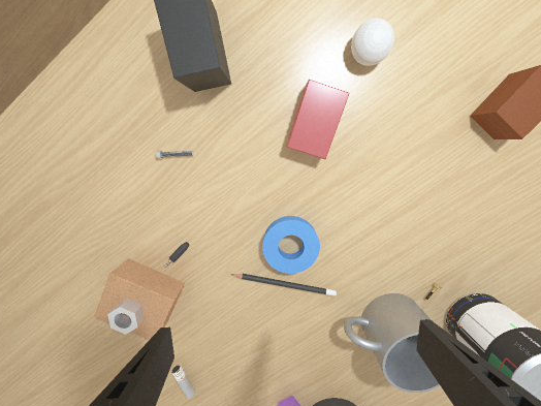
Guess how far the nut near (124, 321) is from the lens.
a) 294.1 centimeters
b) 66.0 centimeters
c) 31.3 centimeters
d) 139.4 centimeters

c)

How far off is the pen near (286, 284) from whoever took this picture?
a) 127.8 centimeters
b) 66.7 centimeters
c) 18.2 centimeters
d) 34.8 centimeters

d)

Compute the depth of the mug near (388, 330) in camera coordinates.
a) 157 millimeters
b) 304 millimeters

b)

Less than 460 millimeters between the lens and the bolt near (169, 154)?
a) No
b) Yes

b)

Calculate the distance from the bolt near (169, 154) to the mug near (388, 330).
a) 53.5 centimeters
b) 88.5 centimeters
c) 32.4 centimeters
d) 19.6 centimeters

c)

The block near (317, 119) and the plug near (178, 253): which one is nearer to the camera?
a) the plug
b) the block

b)

